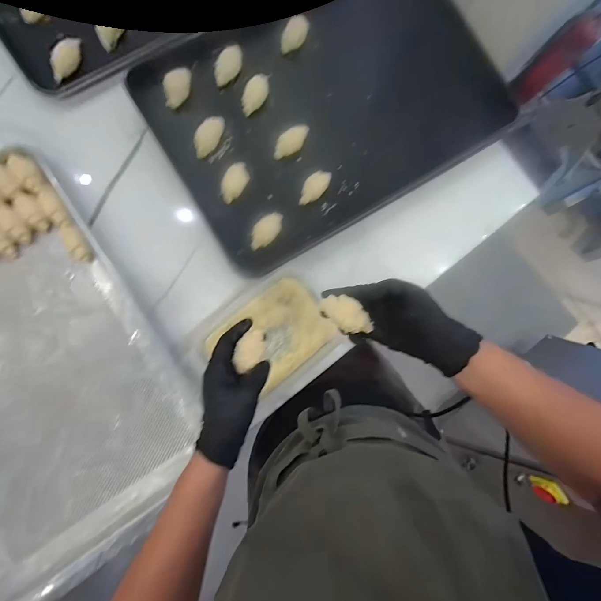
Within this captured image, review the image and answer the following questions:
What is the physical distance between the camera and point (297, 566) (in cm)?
22.8

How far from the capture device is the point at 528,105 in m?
1.482

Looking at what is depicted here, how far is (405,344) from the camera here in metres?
0.359

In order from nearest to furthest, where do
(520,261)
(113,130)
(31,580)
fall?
(31,580) → (113,130) → (520,261)

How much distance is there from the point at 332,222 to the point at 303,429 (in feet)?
1.094

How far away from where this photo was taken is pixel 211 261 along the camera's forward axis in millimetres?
498

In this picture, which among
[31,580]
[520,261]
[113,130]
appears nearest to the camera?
[31,580]

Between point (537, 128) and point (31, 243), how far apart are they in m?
2.012

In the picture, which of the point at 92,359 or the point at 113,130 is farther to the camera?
the point at 113,130

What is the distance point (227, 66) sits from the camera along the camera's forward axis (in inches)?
19.58

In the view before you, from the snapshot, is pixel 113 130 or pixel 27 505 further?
pixel 113 130

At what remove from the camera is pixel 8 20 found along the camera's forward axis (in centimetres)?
50.5

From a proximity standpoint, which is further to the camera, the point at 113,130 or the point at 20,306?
the point at 113,130

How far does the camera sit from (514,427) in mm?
325

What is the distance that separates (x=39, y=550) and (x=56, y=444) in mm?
147

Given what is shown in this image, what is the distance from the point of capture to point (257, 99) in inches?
19.70

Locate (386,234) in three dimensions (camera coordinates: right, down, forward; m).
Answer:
(0.164, -0.125, 0.557)

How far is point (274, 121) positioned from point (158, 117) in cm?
19.3

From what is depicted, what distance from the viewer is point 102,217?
1.550 ft

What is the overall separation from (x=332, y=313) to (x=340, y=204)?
0.244 meters

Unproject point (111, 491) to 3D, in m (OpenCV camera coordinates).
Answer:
(-0.292, 0.296, 0.453)

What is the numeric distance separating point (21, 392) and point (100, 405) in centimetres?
11.7

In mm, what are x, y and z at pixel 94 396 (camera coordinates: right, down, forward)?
(-326, 153, 463)
